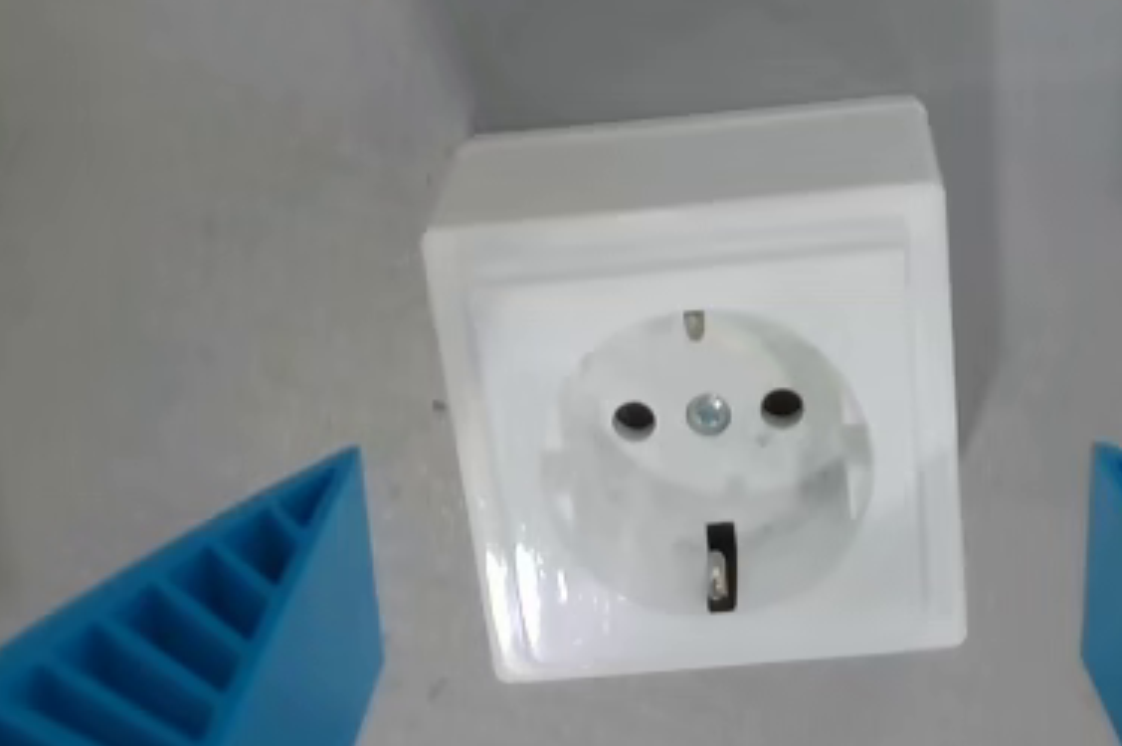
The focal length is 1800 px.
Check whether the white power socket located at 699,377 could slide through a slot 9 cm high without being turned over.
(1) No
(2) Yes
2
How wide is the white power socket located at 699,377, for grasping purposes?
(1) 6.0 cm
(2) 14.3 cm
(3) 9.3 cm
1
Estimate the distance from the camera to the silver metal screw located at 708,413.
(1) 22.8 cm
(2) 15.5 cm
1
